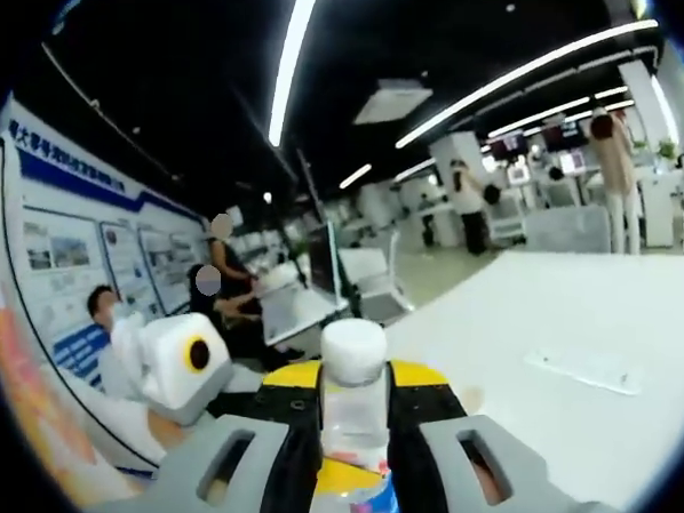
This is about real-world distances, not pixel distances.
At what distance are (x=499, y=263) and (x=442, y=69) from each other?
10.180 ft

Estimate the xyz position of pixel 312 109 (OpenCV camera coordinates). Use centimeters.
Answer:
(-42.0, -205.6, 292.0)

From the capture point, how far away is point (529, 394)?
27.9cm

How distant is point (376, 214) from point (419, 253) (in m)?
1.160

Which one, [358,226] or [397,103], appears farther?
[358,226]

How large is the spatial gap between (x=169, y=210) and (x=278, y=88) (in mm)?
2907

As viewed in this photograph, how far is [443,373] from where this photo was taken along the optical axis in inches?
18.16

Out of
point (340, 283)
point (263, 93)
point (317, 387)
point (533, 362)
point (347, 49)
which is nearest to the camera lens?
point (317, 387)

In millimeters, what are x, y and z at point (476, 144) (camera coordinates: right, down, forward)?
(2578, -2159, 3788)

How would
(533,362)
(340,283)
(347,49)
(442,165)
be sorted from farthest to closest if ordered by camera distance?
(442,165) → (347,49) → (340,283) → (533,362)

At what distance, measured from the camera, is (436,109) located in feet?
11.601

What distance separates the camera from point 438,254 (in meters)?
4.205

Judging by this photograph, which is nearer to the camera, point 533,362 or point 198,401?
point 198,401

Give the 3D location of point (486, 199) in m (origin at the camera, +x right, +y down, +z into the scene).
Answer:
(1.742, -0.687, 2.495)

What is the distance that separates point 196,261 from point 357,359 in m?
4.569

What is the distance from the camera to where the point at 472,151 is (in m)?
3.828

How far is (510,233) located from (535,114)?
350.4 centimetres

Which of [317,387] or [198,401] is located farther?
[198,401]

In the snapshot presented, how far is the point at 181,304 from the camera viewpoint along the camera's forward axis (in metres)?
2.731

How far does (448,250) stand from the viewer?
4.145 meters

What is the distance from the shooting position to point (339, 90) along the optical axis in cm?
264.7

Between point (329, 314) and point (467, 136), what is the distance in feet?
15.289

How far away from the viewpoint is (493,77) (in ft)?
7.958
